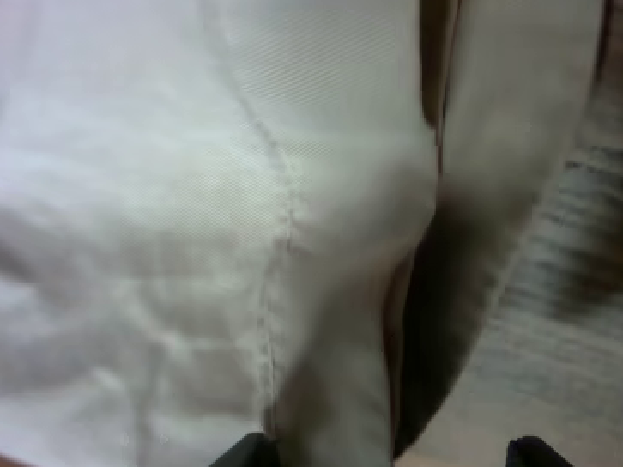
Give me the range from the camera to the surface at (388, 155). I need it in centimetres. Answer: The surface at (388, 155) lies at roughly 9.5 cm from the camera.
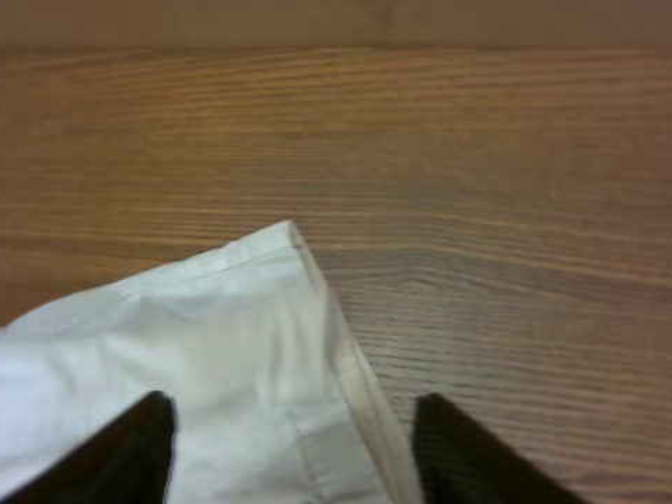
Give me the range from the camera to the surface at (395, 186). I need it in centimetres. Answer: The surface at (395, 186) lies at roughly 27.6 cm from the camera.
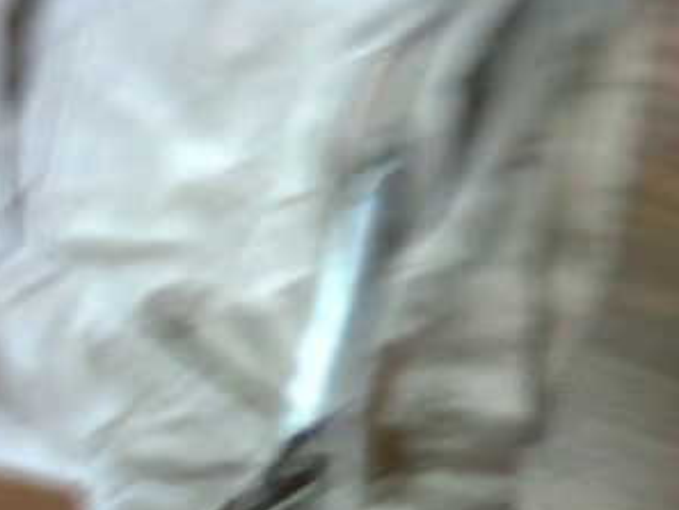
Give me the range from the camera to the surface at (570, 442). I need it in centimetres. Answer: The surface at (570, 442) lies at roughly 21.7 cm from the camera.
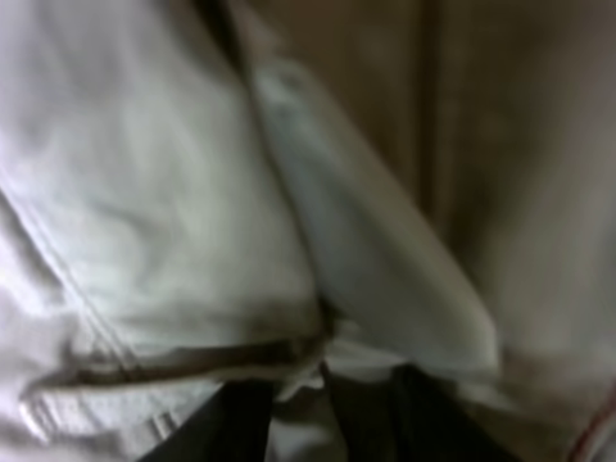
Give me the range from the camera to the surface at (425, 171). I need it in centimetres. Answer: The surface at (425, 171) lies at roughly 8.2 cm from the camera.
